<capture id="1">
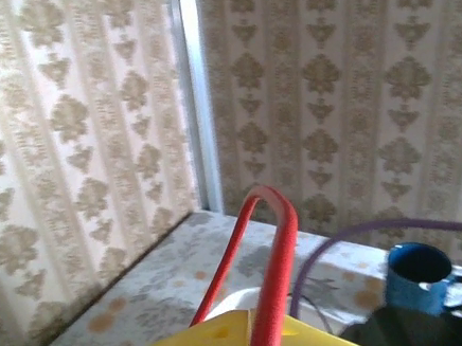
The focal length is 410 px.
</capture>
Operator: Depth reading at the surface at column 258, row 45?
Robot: Roughly 29.0 inches.
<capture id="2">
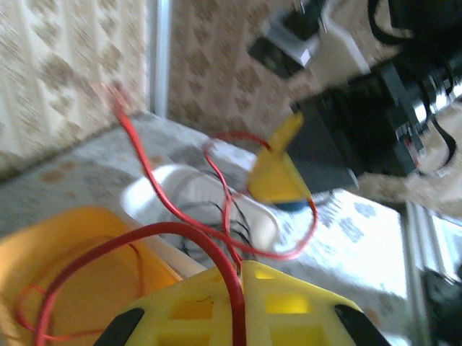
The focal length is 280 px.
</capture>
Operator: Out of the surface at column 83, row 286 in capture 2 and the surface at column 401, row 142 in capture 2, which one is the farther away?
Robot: The surface at column 83, row 286 in capture 2.
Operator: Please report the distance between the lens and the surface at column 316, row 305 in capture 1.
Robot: Roughly 24.4 inches.
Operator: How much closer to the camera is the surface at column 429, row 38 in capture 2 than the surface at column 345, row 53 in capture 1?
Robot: 18.9 inches.
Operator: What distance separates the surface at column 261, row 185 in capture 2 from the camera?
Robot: Roughly 7.3 inches.
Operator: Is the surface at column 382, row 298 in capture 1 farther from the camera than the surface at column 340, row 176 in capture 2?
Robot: Yep.
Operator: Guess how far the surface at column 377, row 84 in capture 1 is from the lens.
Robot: Roughly 26.1 inches.
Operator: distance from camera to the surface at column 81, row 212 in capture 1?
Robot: Roughly 25.5 inches.
